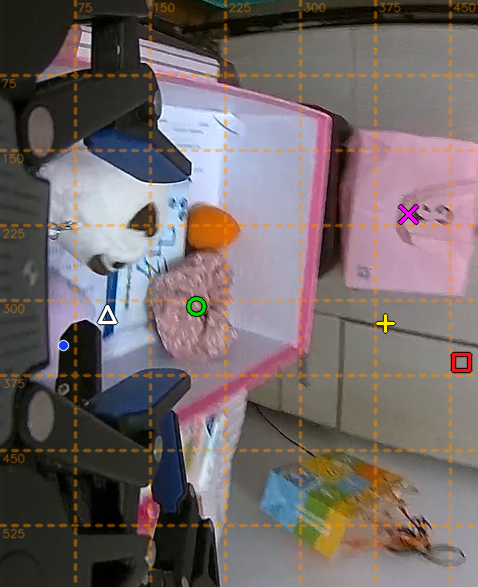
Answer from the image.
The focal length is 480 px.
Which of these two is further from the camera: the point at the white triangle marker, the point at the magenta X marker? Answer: point at the magenta X marker
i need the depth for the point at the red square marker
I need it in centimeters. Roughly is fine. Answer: 105
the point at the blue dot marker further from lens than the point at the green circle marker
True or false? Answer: false
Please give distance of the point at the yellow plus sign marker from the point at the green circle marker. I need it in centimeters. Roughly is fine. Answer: 86
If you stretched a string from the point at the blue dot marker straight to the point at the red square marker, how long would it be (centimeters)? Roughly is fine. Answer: 105
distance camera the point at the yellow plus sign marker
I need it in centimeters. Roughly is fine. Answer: 114
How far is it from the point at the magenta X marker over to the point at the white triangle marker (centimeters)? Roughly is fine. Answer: 72
